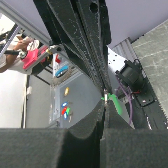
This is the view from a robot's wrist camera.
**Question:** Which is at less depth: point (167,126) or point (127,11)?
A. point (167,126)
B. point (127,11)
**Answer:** A.

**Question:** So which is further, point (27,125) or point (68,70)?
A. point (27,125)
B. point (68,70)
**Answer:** A.

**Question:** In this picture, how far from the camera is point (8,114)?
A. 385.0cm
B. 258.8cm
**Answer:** B.

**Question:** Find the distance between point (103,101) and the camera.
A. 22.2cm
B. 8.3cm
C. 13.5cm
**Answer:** C.

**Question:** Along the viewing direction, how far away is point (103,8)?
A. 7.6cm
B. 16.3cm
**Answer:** B.

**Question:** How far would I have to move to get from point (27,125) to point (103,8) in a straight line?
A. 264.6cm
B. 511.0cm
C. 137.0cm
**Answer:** A.

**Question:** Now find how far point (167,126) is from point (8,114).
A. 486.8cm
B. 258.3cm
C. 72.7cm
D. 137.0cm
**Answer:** B.

